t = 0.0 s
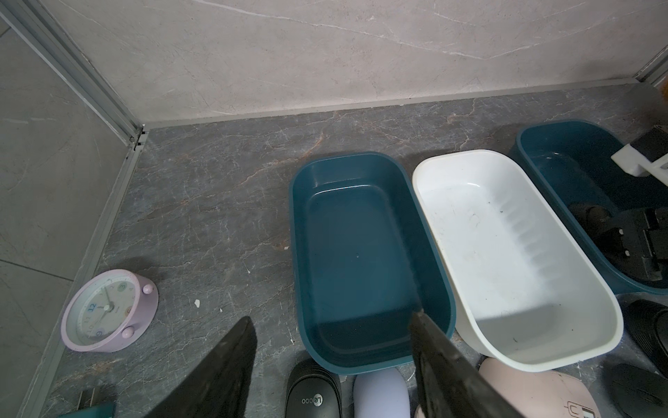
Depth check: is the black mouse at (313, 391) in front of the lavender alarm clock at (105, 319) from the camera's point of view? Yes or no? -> yes
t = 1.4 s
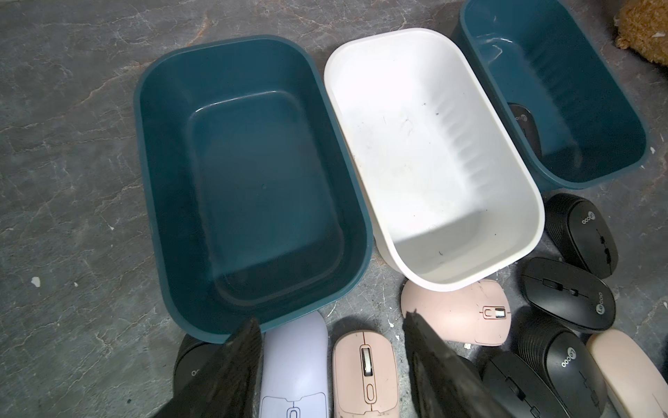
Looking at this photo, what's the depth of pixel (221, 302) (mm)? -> It's 215 mm away.
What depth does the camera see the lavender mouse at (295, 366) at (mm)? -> About 194 mm.
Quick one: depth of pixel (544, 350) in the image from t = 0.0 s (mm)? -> About 248 mm.
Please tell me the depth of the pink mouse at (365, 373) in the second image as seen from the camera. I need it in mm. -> Depth: 199 mm.
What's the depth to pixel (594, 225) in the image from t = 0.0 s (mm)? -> Approximately 303 mm.
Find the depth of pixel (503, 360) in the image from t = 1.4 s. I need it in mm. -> It's 230 mm away.
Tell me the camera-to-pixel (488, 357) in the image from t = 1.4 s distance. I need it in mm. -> Approximately 241 mm.
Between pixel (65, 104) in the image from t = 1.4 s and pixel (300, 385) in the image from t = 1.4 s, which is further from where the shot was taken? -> Pixel (65, 104) in the image from t = 1.4 s, by depth.
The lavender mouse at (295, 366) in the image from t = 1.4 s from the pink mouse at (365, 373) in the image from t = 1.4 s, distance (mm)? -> Approximately 60 mm.
